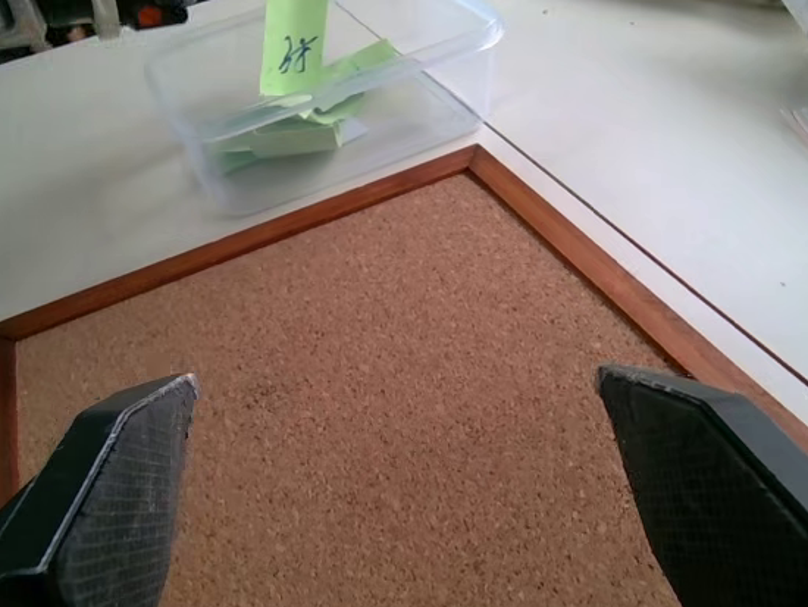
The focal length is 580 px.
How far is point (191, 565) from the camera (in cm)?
20.6
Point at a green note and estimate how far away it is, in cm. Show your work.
Location: (294, 28)
Opposite edges: (263, 45), (323, 49)
Apparent size = √((323 − 263)² + (49 − 45)²) = 60 px
Real size ≈ 3.4 cm
Distance = focal length × real size / apparent size = 580 × 3.4 / 60 = 32.9 cm
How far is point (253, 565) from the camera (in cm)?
20.3
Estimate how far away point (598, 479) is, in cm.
20.4
